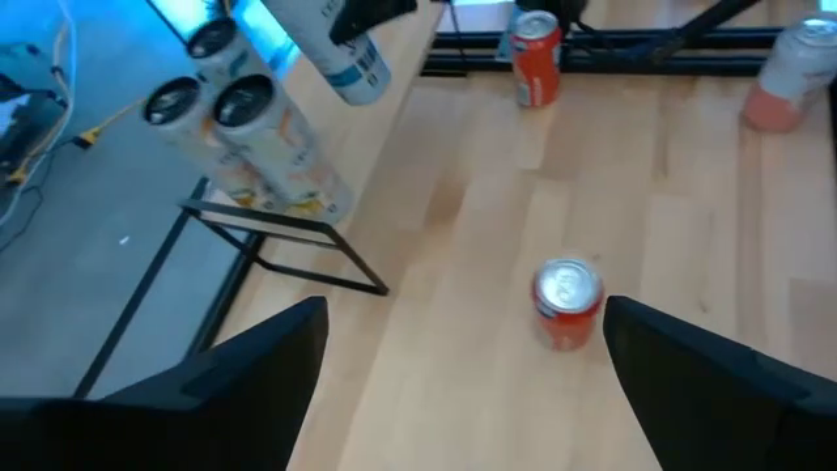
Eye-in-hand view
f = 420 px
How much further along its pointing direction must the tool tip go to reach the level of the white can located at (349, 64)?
About 302 mm along the axis.

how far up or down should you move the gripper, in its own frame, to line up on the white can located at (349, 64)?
Move 73 mm up.

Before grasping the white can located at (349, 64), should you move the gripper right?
no

